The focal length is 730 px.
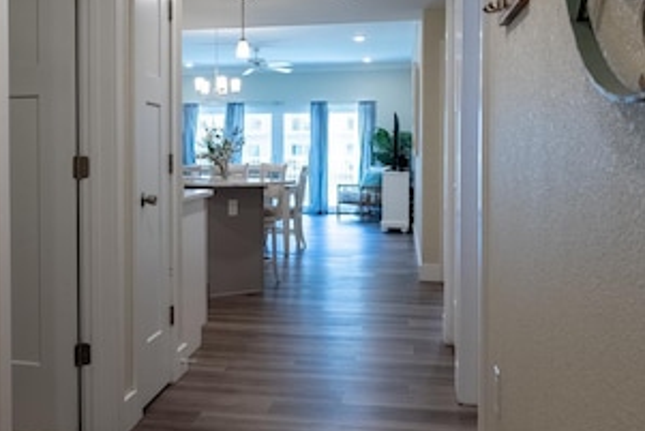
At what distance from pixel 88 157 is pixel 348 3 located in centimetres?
409

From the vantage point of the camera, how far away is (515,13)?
1836 millimetres

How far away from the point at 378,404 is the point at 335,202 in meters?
10.3

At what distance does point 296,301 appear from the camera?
577 centimetres

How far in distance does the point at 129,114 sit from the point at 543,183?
186 cm

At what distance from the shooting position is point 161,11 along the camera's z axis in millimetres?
3249

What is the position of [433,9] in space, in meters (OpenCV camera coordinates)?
(0.97, -1.84, 6.63)

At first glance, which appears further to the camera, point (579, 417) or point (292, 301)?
point (292, 301)

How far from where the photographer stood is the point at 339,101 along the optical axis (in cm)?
1346

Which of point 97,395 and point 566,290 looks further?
point 97,395

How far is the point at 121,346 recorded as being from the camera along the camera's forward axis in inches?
114

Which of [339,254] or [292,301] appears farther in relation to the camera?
[339,254]

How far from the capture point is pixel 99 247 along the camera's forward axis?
2781mm

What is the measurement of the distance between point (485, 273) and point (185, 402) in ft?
5.41

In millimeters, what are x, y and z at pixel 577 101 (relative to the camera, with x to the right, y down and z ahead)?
(401, -184, 1229)

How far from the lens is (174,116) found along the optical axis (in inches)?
137

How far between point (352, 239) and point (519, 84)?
8.15 metres

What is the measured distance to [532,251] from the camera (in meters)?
1.66

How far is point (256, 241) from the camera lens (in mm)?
6094

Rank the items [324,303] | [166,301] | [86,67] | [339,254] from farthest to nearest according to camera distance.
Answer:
[339,254] → [324,303] → [166,301] → [86,67]

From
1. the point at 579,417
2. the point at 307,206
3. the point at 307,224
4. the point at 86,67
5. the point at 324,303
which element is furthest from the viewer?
the point at 307,206

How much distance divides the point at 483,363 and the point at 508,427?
535 millimetres

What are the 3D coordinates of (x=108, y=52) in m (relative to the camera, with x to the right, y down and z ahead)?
(-0.83, -0.63, 2.72)
